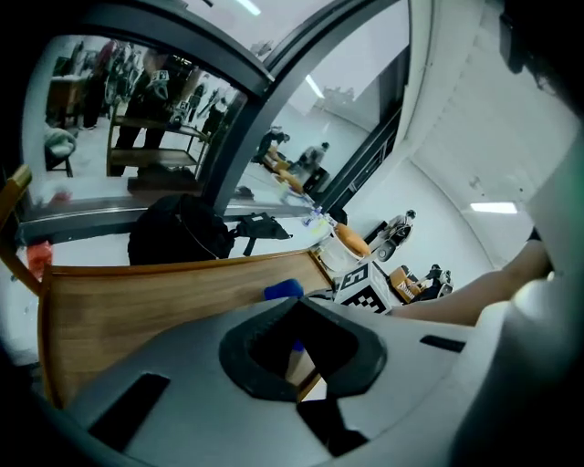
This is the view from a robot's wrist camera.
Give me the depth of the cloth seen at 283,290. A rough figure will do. 26 cm
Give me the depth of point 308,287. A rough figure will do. 38 cm
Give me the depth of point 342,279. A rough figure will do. 23 cm
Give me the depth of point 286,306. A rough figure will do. 9 cm
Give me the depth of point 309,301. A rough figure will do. 10 cm
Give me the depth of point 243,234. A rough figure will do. 76 cm
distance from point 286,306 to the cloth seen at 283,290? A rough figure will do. 18 cm
